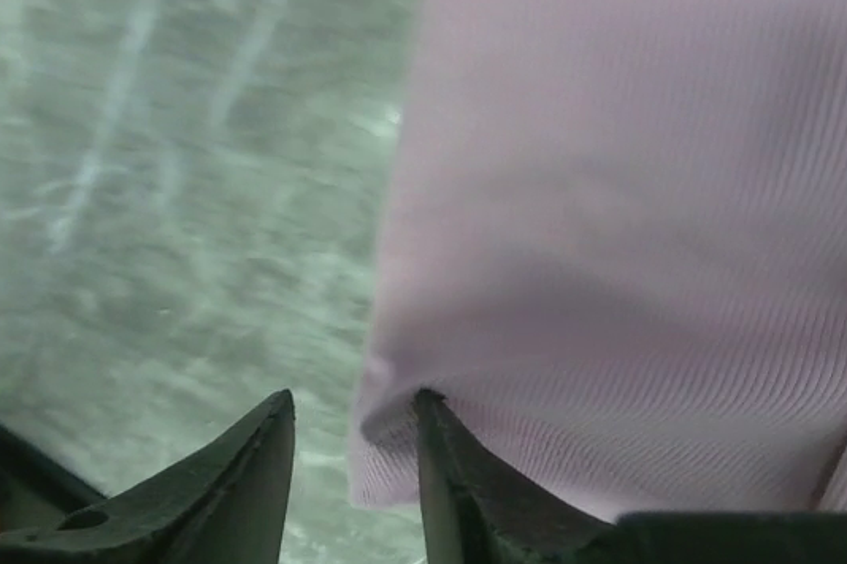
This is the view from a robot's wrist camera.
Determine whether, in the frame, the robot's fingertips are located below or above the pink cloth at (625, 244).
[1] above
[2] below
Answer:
2
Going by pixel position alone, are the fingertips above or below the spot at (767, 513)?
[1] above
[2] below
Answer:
1
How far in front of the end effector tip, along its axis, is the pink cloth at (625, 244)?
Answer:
0.9 cm.
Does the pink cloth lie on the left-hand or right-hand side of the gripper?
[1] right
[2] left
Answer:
1
